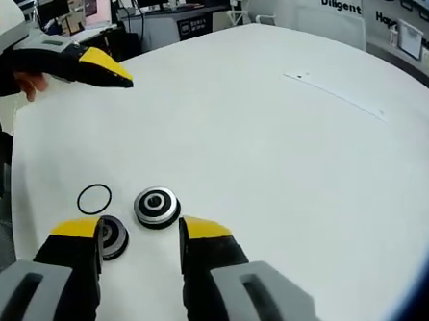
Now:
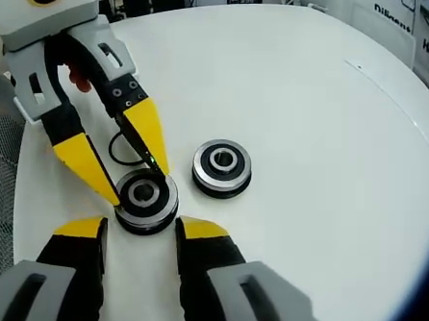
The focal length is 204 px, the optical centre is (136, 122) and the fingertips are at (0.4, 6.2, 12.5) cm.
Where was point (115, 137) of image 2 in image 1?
[82, 193]
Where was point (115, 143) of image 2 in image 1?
[82, 197]
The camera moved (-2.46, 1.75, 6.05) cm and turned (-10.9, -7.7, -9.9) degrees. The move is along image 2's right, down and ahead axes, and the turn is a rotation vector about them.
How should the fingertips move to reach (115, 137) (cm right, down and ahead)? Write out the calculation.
In image 1: (82, 193)
Lens distortion: too large to triangulate
Estimated depth: about 18.7 cm
Right of the camera = (x - centre x) * depth / focal length = (115 - 136) * 18.7 / 204 = -1.9 cm
Down from the camera = (y - centre y) * depth / focal length = (137 - 122) * 18.7 / 204 = 1.4 cm
Offset = (right, down, depth) - fingertips = (-1.9, 1.4, 18.7) - (0.4, 6.2, 12.5) = (-2.3, -4.8, 6.2) cm
Between the fingers? no
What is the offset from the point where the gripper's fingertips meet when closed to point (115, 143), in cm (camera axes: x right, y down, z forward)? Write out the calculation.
In image 1: (82, 197)
Lens distortion: too large to triangulate
Estimated depth: about 18.2 cm
Right of the camera = (x - centre x) * depth / focal length = (115 - 136) * 18.2 / 204 = -1.9 cm
Down from the camera = (y - centre y) * depth / focal length = (143 - 122) * 18.2 / 204 = 1.9 cm
Offset = (right, down, depth) - fingertips = (-1.9, 1.9, 18.2) - (0.4, 6.2, 12.5) = (-2.3, -4.3, 5.7) cm
Between the fingers? no
